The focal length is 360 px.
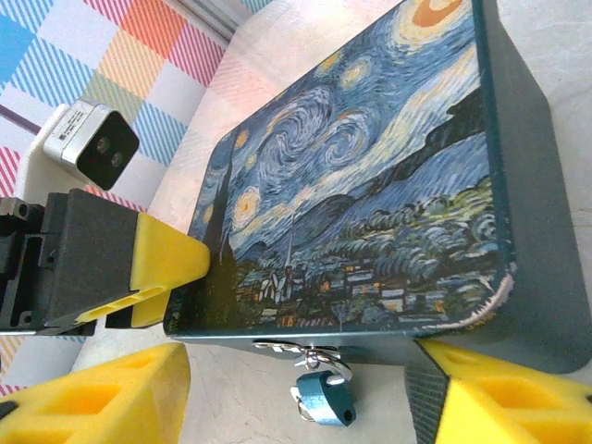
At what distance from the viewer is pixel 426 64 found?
0.115 m

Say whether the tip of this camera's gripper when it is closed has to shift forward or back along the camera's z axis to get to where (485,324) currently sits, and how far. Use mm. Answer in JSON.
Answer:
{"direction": "back", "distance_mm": 18}

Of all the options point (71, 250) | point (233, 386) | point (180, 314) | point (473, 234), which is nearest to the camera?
point (473, 234)

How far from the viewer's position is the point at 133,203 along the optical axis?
2.164ft

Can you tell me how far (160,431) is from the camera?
7.5 centimetres

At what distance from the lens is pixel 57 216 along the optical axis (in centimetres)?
16.2

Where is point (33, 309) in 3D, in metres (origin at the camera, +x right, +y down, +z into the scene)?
(-0.112, 0.038, 0.157)

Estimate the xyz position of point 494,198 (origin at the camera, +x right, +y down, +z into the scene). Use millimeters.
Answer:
(46, -6, 82)

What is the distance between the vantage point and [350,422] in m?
0.161

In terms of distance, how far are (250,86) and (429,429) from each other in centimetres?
46.2

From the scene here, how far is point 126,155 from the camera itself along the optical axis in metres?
0.235

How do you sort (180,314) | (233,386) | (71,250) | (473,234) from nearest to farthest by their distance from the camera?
(473,234)
(71,250)
(180,314)
(233,386)

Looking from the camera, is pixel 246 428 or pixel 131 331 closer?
pixel 246 428

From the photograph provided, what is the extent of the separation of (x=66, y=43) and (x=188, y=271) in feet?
1.957

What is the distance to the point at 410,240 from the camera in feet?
0.308

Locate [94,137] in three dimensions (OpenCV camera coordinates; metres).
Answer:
(-0.110, -0.048, 0.202)

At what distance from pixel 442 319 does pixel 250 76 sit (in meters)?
0.476

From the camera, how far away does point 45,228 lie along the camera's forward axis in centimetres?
16.0

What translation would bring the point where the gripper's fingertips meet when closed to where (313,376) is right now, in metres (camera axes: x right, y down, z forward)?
(0.008, 0.035, 0.073)

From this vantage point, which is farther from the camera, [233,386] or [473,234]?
[233,386]

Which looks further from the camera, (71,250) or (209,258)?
(209,258)

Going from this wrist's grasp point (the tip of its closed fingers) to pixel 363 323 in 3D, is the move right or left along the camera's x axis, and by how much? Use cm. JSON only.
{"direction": "right", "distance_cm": 1.7}

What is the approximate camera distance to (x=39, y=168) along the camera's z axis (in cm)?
19.6

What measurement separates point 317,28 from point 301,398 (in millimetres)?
362

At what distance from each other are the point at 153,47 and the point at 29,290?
0.614 metres

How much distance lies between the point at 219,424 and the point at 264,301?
0.159m

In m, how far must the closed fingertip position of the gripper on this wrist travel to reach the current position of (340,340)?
0.021
